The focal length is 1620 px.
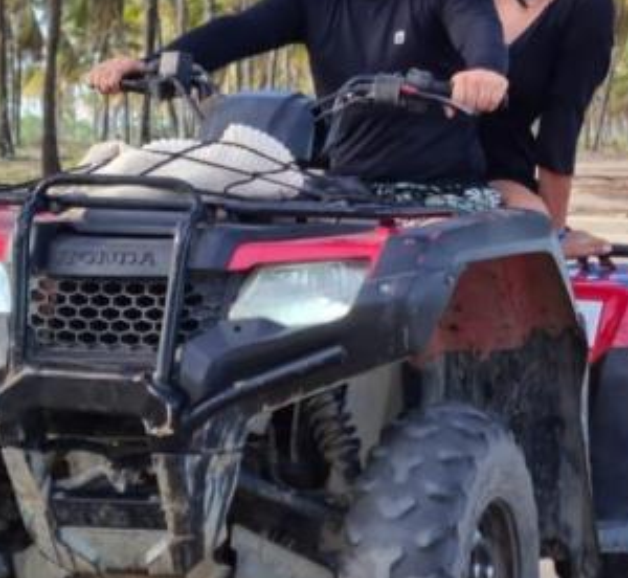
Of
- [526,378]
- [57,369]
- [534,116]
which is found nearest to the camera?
[57,369]

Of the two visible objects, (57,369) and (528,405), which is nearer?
(57,369)

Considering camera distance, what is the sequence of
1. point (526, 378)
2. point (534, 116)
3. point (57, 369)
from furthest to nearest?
point (534, 116), point (526, 378), point (57, 369)

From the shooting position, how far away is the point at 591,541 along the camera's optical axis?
12.7 ft

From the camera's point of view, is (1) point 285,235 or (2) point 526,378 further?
(2) point 526,378

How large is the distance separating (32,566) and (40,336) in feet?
1.78

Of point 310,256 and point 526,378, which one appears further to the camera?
point 526,378

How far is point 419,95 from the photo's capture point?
11.3 feet

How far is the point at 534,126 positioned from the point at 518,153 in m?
0.45

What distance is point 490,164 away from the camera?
450 centimetres

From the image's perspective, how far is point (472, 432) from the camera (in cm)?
316

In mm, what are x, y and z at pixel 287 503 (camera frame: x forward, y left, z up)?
(3138, 50, -413)

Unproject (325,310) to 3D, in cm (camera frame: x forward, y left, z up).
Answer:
(297, -2, -4)

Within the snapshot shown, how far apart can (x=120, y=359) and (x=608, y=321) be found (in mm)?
1736

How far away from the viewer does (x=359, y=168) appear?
12.8 ft

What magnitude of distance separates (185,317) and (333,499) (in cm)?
55

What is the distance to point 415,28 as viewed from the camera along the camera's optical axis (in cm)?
400

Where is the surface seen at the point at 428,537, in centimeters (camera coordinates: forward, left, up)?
(298, -21, -46)

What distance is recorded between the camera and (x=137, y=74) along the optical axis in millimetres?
3921

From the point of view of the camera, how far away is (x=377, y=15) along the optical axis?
4068 millimetres

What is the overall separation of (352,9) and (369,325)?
4.74ft

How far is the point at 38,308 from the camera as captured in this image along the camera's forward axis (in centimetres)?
309

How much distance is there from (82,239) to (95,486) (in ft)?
1.52
